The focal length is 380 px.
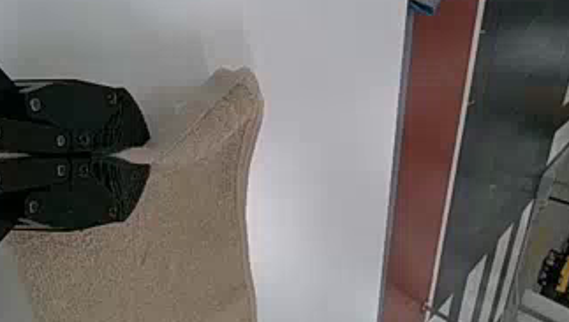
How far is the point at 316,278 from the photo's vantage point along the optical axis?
45.7 centimetres

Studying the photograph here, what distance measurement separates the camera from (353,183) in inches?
17.91

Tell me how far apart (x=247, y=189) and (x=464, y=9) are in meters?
2.601

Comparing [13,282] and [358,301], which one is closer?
[13,282]

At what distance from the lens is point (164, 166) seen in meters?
0.263

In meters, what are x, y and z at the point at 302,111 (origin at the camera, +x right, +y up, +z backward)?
(0.016, 0.046, -0.356)

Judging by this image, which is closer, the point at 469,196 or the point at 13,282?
the point at 13,282

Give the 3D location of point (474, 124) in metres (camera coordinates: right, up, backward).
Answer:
(1.511, 0.295, -3.043)

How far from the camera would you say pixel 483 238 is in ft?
13.501

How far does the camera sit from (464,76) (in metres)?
2.675

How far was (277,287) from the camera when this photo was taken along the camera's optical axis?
40.8cm

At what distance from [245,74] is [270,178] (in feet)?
0.368

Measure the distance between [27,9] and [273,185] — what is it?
0.230 meters

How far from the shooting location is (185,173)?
0.919 feet

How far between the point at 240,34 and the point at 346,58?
0.135 m

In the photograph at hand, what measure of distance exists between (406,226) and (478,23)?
1485mm

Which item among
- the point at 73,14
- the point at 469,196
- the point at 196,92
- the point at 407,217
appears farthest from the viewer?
the point at 469,196

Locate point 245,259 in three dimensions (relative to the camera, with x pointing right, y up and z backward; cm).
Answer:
(-3.4, -8.7, -33.6)

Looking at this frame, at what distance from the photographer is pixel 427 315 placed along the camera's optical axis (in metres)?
3.449

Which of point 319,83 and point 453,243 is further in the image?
point 453,243

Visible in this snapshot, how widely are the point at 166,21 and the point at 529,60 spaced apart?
4.286 meters

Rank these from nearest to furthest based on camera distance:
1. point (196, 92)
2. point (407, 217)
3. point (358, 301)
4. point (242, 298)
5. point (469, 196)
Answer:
point (196, 92) → point (242, 298) → point (358, 301) → point (407, 217) → point (469, 196)

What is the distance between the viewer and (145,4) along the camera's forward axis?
0.229 meters
